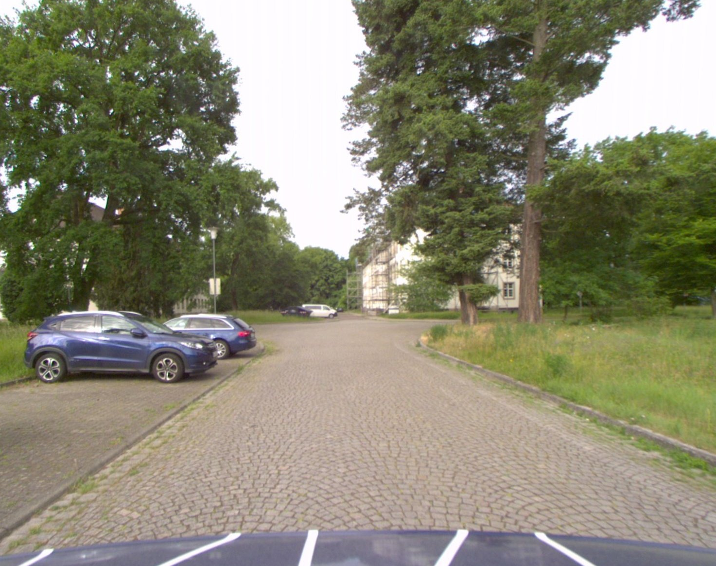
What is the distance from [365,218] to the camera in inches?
1023

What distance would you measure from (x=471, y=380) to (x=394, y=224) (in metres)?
14.7

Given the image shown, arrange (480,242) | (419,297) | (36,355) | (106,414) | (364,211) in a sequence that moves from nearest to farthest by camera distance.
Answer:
(106,414)
(36,355)
(480,242)
(364,211)
(419,297)

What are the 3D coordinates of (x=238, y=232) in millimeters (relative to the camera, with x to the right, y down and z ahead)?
(-17173, -7029, 61825)

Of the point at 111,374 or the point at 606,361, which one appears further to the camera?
the point at 606,361

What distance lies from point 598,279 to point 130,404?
19.1 metres

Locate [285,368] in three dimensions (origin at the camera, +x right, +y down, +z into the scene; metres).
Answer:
(-2.11, 2.43, 12.29)

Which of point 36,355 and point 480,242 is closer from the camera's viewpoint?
point 36,355

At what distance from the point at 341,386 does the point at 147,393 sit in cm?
403

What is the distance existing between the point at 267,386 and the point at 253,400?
1.53m

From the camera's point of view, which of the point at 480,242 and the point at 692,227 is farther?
the point at 692,227

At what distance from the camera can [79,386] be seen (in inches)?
369

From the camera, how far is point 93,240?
82.4 feet

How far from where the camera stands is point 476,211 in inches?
884

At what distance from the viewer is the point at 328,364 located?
12790 millimetres

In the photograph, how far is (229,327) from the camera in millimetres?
13897

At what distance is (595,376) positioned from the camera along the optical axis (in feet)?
26.5

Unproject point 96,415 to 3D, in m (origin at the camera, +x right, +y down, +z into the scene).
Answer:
(-4.38, 2.21, 6.86)

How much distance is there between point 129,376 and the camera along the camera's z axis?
29.8 ft

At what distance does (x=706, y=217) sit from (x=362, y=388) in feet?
101

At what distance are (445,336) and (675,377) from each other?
9.20 meters

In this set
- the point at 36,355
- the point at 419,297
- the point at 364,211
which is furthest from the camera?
the point at 419,297

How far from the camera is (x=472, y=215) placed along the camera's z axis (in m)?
23.4
